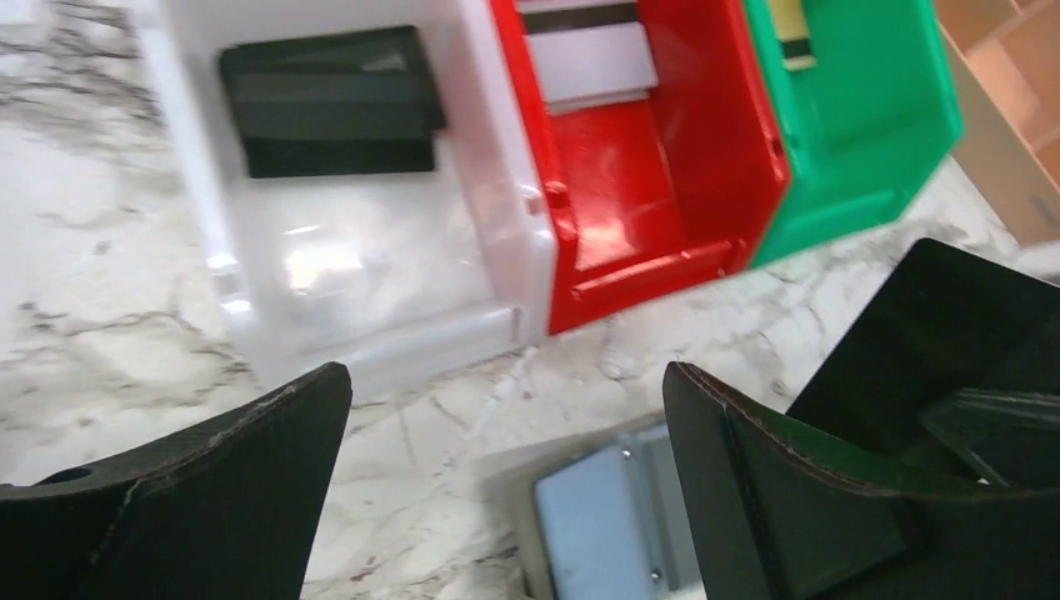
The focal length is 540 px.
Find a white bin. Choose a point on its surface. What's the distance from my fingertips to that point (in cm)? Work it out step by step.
Where the fingertips would meet: pixel (508, 375), depth ≈ 14.9 cm
White bin: pixel (384, 271), depth ≈ 26.7 cm
Forward = object depth − fingertip depth = 26.7 − 14.9 = 11.8 cm
Right of the fingertips ≈ -6.7 cm
Down from the fingertips ≈ -3.6 cm
Straight-line distance = √(forward² + right² + down²) = √(11.8² + (-6.7)² + (-3.6)²) = 14.0 cm
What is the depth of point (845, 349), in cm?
16.3
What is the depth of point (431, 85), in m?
0.266
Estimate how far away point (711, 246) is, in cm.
27.7
